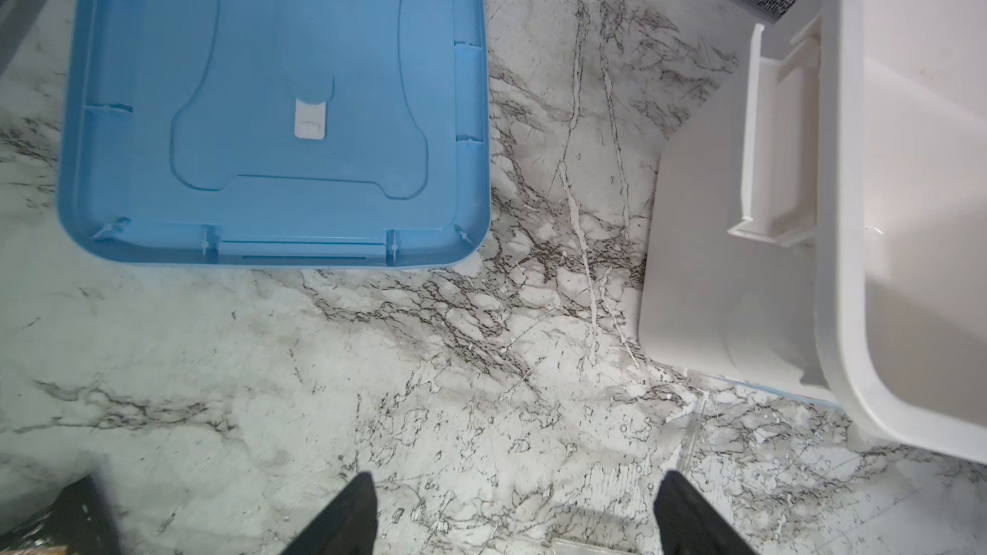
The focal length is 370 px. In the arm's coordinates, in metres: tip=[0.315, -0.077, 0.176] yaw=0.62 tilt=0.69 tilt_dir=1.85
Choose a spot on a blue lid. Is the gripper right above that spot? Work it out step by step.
Blue lid: at (276, 120)
Where the gripper would land: (443, 408)
Error right in the image ≈ -0.117 m
Error up in the image ≈ 0.181 m
Image right, in the arm's axes = (cos(yaw), sin(yaw)) = (cos(0.62), sin(0.62)) = (0.814, 0.581)
Image up, in the arm's axes = (-sin(yaw), cos(yaw)) = (-0.581, 0.814)
Move = error right * image right + error up * image up = -0.117 * (0.814, 0.581) + 0.181 * (-0.581, 0.814) = (-0.200, 0.079) m
Goal = tip + move = (0.315, -0.077) + (-0.200, 0.079) = (0.115, 0.002) m
Length of the move = sqrt((-0.200)^2 + 0.079^2) = 0.215 m
Lined up (within 0.02 m)? 0.215 >= 0.02, so no
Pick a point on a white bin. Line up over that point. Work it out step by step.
White bin: at (839, 254)
Where the gripper would land: (443, 408)
Error right in the image ≈ 0.128 m
Error up in the image ≈ 0.067 m
Image right, in the arm's axes = (cos(yaw), sin(yaw)) = (cos(0.62), sin(0.62)) = (0.814, 0.581)
Image up, in the arm's axes = (-sin(yaw), cos(yaw)) = (-0.581, 0.814)
Move = error right * image right + error up * image up = 0.128 * (0.814, 0.581) + 0.067 * (-0.581, 0.814) = (0.065, 0.129) m
Goal = tip + move = (0.315, -0.077) + (0.065, 0.129) = (0.380, 0.052) m
Length of the move = sqrt(0.065^2 + 0.129^2) = 0.144 m
Lined up before the move (within 0.02 m)? 0.144 >= 0.02, so no
